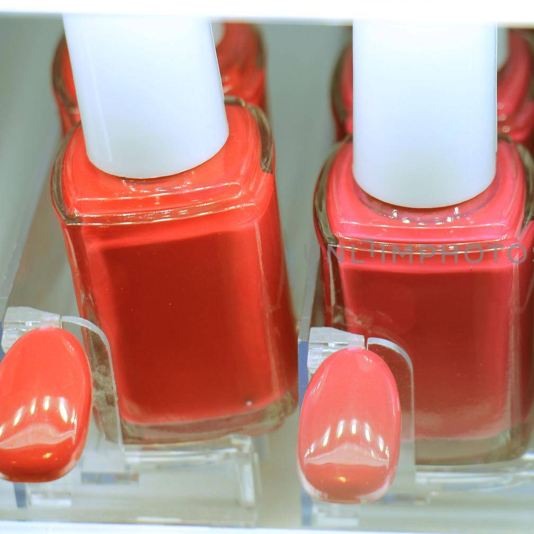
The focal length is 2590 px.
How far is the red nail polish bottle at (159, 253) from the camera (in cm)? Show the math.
Endpoints: (138, 16), (191, 442)
Real size ~ 5.8 cm
Size in pixels = sqrt((191 - 138)**2 + (442 - 16)**2) = 429 px
Depth = focal length * real size / size in pixels = 2590 * 5.8 / 429 = 35.0 cm
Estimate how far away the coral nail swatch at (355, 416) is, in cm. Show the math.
Endpoints: (354, 347), (348, 504)
Real size ~ 2.0 cm
Size in pixels = sqrt((354 - 348)**2 + (504 - 347)**2) = 157 px
Depth = focal length * real size / size in pixels = 2590 * 2.0 / 157 = 33.0 cm
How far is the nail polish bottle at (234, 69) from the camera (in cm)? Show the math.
Endpoints: (52, 86), (266, 64)
Real size ~ 3.2 cm
Size in pixels = sqrt((266 - 52)**2 + (86 - 64)**2) = 215 px
Depth = focal length * real size / size in pixels = 2590 * 3.2 / 215 = 38.5 cm
